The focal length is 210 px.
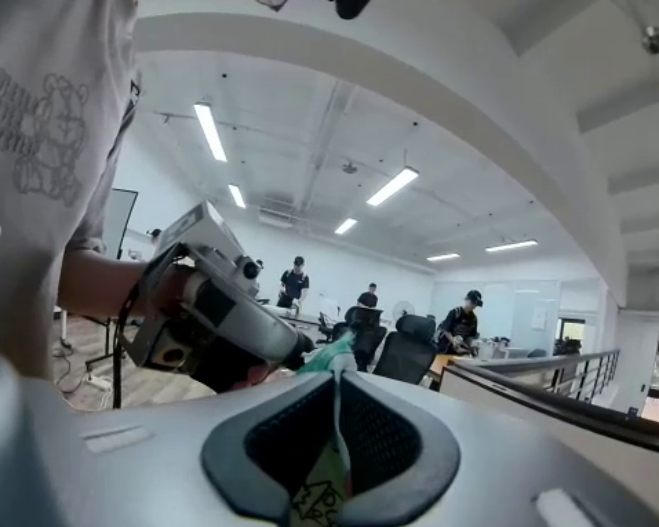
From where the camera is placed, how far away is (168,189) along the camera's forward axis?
3.95 meters

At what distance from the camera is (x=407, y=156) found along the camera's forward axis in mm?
3164

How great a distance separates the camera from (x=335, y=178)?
4.29 m

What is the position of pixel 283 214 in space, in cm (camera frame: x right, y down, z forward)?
(-131.6, -139.4, 581.6)

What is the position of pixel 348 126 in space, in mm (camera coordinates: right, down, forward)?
(258, -2066, 2824)

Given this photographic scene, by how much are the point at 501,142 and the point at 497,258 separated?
520.2 centimetres

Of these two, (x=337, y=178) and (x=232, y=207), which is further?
(x=232, y=207)

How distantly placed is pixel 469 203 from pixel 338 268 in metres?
3.69

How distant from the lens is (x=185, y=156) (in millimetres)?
3912

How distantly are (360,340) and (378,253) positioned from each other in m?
4.54

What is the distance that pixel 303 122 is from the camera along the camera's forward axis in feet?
8.99

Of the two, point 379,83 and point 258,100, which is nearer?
point 379,83

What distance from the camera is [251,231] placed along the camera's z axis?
583.0 centimetres

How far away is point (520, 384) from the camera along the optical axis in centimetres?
47.0

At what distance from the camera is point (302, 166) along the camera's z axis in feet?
12.68

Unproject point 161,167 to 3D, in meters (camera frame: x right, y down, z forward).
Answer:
(-3.449, -1.987, 3.472)

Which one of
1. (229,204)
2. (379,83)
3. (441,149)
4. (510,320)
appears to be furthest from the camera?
(229,204)

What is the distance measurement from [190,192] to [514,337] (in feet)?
29.16

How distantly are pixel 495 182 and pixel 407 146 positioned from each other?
70.45 inches

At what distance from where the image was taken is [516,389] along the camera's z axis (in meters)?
0.45

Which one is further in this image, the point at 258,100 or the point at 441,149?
the point at 441,149

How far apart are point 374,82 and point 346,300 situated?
210.43 inches

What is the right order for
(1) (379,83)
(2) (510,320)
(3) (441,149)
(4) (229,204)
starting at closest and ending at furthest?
(1) (379,83), (3) (441,149), (2) (510,320), (4) (229,204)
